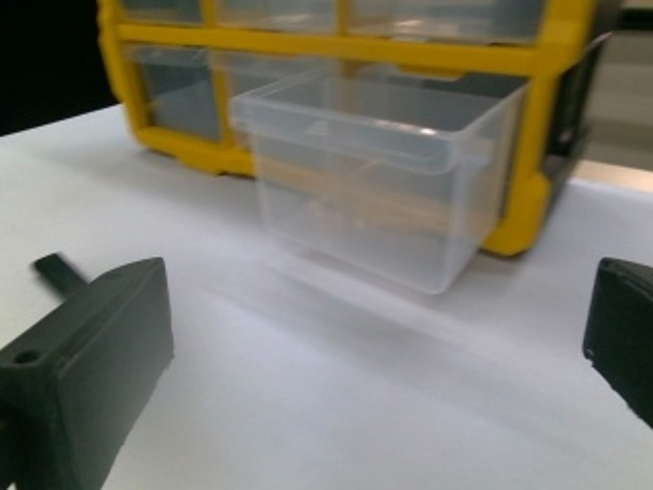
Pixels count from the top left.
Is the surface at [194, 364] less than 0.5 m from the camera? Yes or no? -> Yes.
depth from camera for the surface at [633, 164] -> ~126.5 cm.
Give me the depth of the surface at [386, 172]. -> ~19.1 cm.
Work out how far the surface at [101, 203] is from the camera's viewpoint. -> ~35.9 cm.
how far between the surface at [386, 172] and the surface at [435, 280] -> ~5.7 cm.
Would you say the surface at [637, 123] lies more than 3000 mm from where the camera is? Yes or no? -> No.
